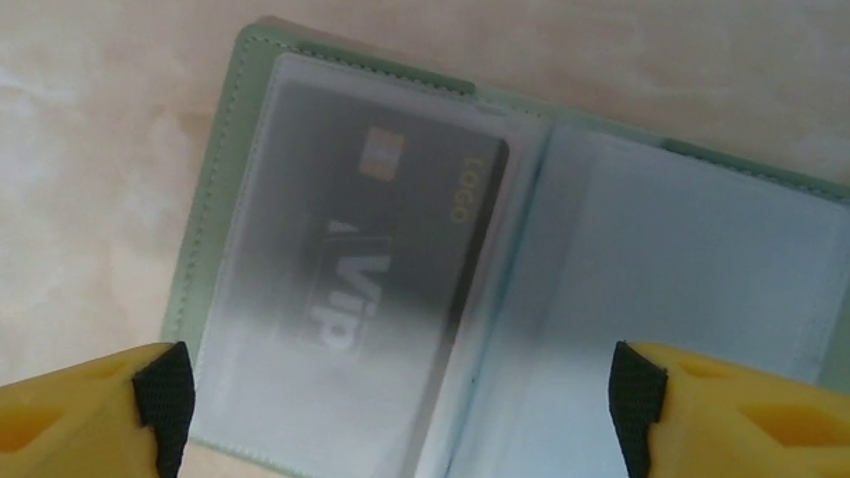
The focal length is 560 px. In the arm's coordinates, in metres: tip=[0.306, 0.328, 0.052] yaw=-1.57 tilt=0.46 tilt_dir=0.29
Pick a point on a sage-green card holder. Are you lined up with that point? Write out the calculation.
Sage-green card holder: at (422, 254)
Spot straight below the gripper: (422, 314)
Gap right in the image ≈ 0.000 m
Gap up in the image ≈ 0.013 m
Image right, in the arm's axes = (cos(yaw), sin(yaw)) = (cos(-1.57), sin(-1.57)) = (0.001, -1.000)
Image up, in the arm's axes = (-sin(yaw), cos(yaw)) = (1.000, 0.001)
Move = gap right × image right + gap up × image up = 0.000 × (0.001, -1.000) + 0.013 × (1.000, 0.001) = (0.013, 0.000) m
New position = tip + move = (0.306, 0.328) + (0.013, 0.000) = (0.319, 0.328) m
Length of the move = √(0.013² + 0.000²) = 0.013 m
Lined up (within 0.02 m)? 0.013 < 0.02, so yes
